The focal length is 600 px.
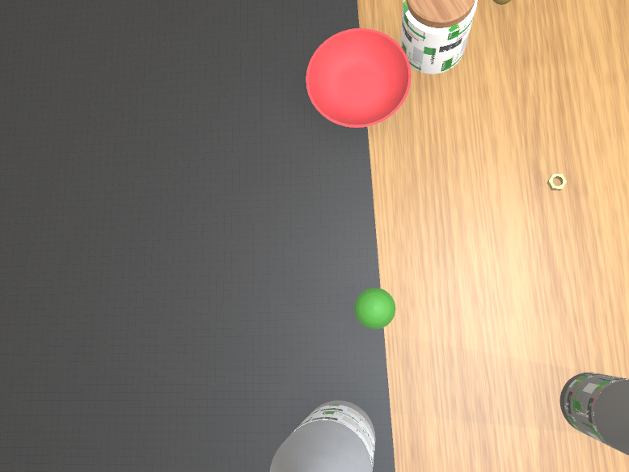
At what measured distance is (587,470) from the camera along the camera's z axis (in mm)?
594

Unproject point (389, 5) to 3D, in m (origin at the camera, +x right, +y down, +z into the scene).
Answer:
(0.087, -0.268, 0.699)

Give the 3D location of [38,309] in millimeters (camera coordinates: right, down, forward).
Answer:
(-316, 84, 689)

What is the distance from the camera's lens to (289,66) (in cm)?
70.1

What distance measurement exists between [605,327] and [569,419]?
10.2 cm

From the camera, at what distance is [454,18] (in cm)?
56.6

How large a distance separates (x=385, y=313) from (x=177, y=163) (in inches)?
11.69

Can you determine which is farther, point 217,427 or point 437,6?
point 217,427

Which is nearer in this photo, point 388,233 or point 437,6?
point 437,6

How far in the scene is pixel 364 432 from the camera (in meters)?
0.52

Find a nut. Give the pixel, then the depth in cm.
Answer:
[560, 179], 63.9 cm

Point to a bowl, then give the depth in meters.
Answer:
[358, 77], 0.685 meters

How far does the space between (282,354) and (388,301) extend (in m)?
0.13

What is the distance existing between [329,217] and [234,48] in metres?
0.23

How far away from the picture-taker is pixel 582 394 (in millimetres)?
547

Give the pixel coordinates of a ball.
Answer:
(374, 308)

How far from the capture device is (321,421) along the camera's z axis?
0.48m

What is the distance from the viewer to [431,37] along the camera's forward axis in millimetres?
593

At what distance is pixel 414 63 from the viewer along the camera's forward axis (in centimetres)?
66.4
